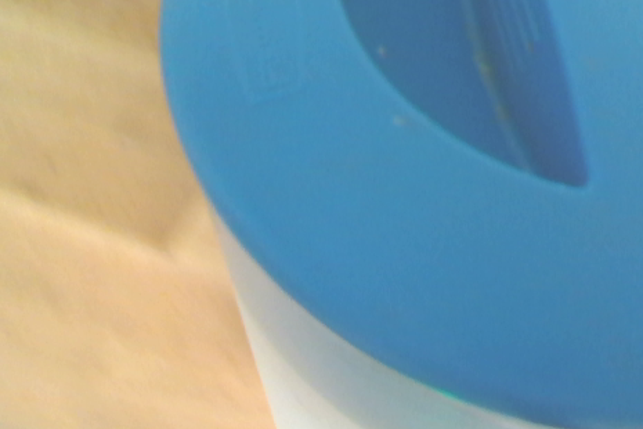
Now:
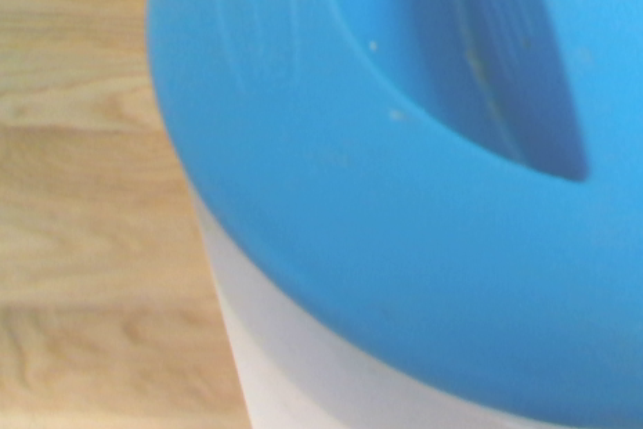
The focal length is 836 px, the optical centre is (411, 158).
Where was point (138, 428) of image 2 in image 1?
[103, 51]
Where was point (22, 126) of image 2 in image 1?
out of view
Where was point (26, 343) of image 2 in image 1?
out of view
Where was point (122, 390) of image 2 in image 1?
[100, 21]
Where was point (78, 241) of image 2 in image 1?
out of view
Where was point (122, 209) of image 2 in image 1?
out of view
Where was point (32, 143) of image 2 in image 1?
out of view
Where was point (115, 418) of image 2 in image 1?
[88, 39]
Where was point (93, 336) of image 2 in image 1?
out of view
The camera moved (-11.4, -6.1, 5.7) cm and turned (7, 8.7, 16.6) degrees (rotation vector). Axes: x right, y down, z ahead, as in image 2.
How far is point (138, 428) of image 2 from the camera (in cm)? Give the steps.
Same point in image 1: (103, 51)
Lens distortion: small
Without the rotation = (103, 51) rotated by (-7, -8.7, -16.6) degrees = (-53, 266)
Parallax in x = -53 - 138 = -191 px
Pixels from centre = -53 - 411 = -464 px
Depth = (focal length × move right - pixels from centre × move ahead) / parallax = (836 × (-11.4) - (-464) × 5.7) / (-191) = (-9530.4 - (-2644.8)) / (-191) = -6885.6 / (-191) = 36.1 cm
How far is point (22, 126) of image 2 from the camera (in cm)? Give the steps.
Same point in image 1: out of view, so can't triangulate
Estimated depth ≈ 43.3 cm
